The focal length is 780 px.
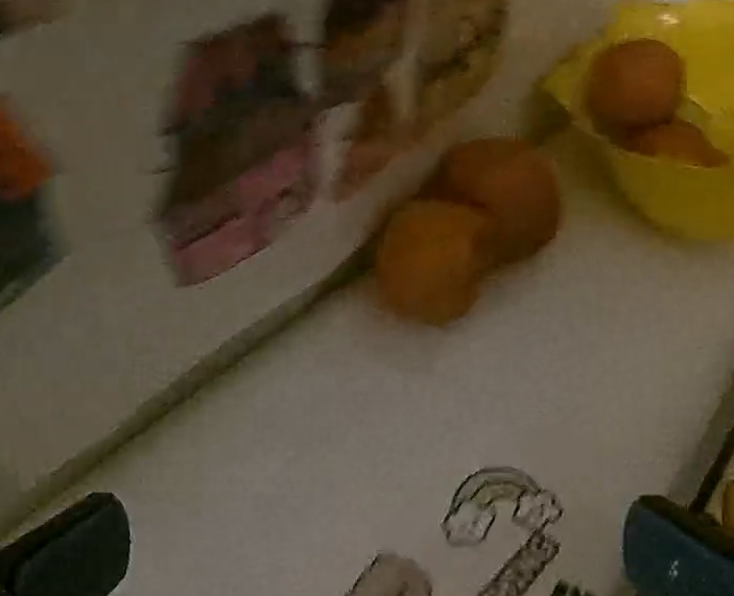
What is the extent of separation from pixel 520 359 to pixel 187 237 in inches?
7.73

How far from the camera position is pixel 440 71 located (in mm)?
364

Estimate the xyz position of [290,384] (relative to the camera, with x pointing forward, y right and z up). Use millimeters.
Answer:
(378, -37, -42)

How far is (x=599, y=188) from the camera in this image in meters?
0.506

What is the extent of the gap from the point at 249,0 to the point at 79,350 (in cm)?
14.3

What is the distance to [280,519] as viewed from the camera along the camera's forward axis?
0.333 m

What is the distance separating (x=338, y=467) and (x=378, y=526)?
0.113 feet

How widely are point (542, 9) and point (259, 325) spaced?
239 mm

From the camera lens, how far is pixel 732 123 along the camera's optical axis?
1.659ft

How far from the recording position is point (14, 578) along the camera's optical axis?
0.096 meters

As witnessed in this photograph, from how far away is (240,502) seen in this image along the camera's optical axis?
33.5 cm

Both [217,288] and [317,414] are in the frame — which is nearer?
[217,288]

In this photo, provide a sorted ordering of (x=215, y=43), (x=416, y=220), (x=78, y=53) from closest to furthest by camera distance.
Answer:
(x=78, y=53)
(x=215, y=43)
(x=416, y=220)

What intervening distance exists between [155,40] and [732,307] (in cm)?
38.1

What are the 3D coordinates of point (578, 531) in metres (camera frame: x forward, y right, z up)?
(0.344, 0.100, -0.110)

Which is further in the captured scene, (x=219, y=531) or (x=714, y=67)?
(x=714, y=67)

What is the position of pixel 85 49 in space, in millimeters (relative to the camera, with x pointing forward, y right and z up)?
(207, -82, 72)

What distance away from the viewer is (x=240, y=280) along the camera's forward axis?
33.4 cm

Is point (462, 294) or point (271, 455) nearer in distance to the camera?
point (271, 455)

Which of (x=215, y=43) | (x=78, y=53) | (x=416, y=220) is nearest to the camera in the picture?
(x=78, y=53)

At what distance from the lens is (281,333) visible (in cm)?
39.6

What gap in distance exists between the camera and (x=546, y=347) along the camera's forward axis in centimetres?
41.5

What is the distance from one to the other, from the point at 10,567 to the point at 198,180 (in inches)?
7.94
